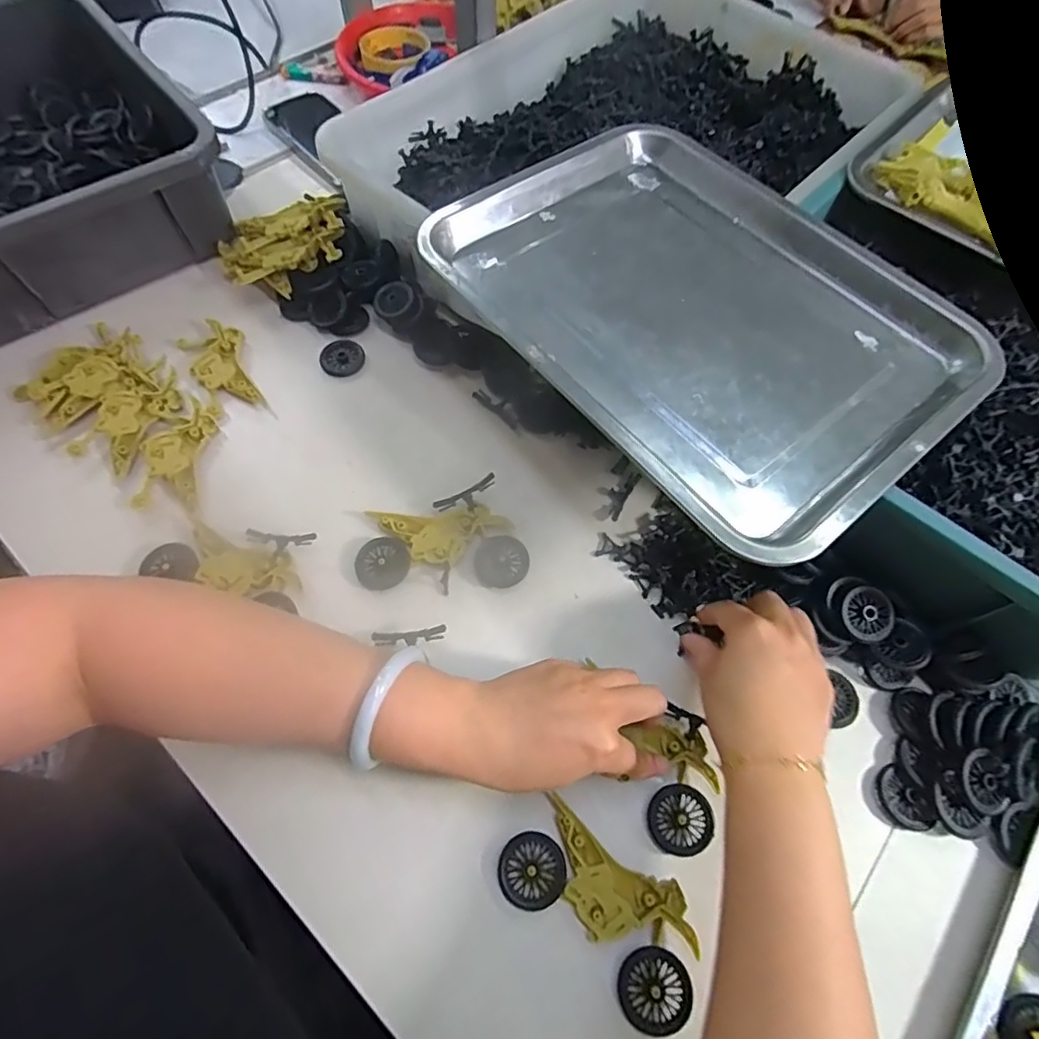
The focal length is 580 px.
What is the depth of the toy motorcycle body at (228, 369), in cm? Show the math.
Edge pixels: (212, 319), (252, 405)
Actual size ≈ 8.1 cm
Size in the image = √((252 − 212)² + (405 − 319)²) = 95 px
Distance from the camera = focal length × actual size / size in the image = 580 × 8.1 / 95 = 49.5 cm
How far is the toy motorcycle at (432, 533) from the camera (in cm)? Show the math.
Edge pixels: (354, 559), (530, 559)
Actual size ≈ 12.8 cm
Size in the image = 530 − 354 = 176 px
Distance from the camera = focal length × actual size / size in the image = 580 × 12.8 / 176 = 42.2 cm
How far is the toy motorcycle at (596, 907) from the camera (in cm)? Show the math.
Edge pixels: (513, 836), (690, 1016)
Actual size ≈ 14.1 cm
Size in the image = √((690 − 513)² + (1016 − 836)²) = 252 px
Distance from the camera = focal length × actual size / size in the image = 580 × 14.1 / 252 = 32.5 cm
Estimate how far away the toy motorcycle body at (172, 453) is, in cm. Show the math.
Edge pixels: (213, 395), (180, 502)
Actual size ≈ 8.6 cm
Size in the image = √((213 − 180)² + (502 − 395)²) = 112 px
Distance from the camera = focal length × actual size / size in the image = 580 × 8.6 / 112 = 44.5 cm
